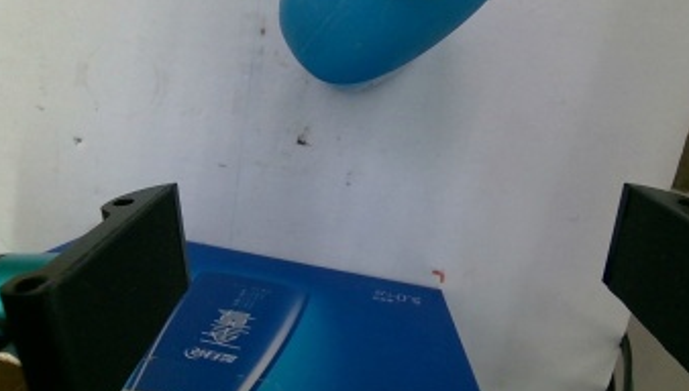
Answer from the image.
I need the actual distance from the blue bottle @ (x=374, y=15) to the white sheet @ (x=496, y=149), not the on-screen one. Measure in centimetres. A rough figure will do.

20 centimetres.

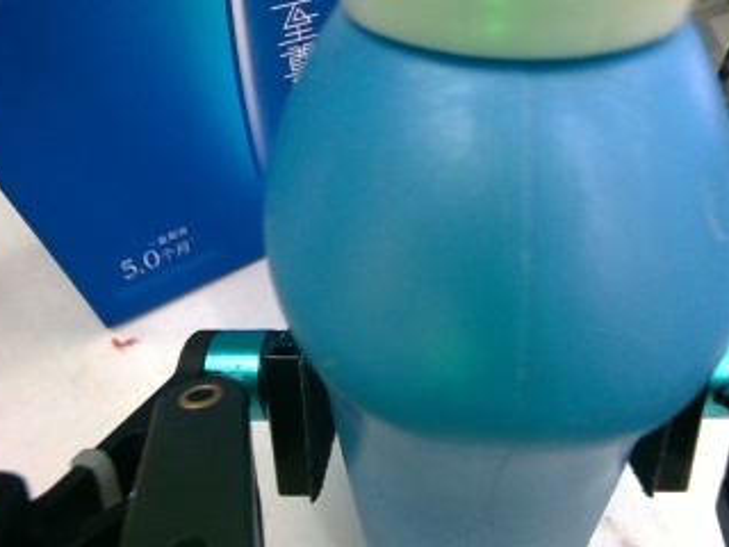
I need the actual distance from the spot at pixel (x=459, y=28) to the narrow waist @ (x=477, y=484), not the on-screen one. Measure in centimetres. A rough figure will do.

6 centimetres.

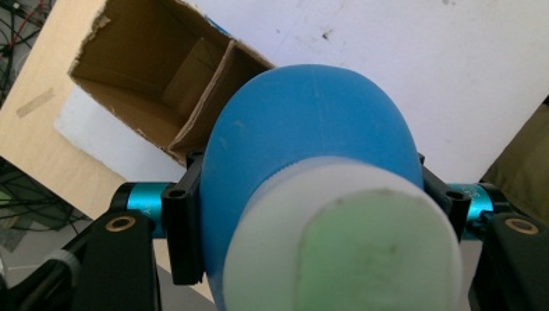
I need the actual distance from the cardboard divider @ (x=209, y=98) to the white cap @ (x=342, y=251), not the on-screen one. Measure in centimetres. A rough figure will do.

20 centimetres.

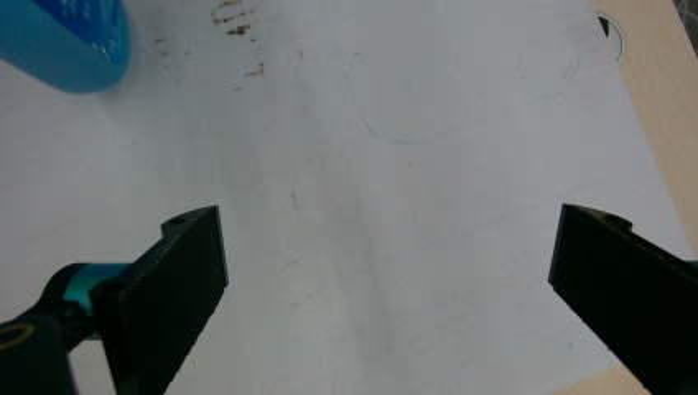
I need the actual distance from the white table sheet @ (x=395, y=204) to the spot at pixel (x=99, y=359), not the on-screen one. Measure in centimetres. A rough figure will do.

22 centimetres.

